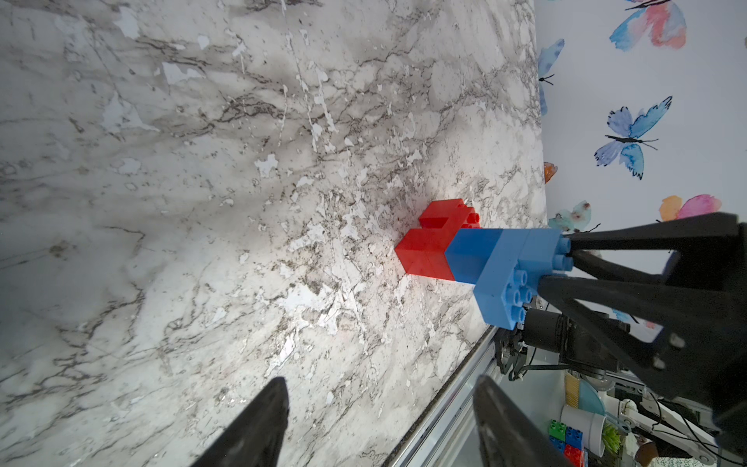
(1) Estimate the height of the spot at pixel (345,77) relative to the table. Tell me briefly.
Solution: Its height is 0.0 cm.
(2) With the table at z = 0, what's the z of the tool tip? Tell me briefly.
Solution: I'd estimate 11.1 cm.
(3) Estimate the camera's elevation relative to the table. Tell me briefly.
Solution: It's 17.8 cm up.
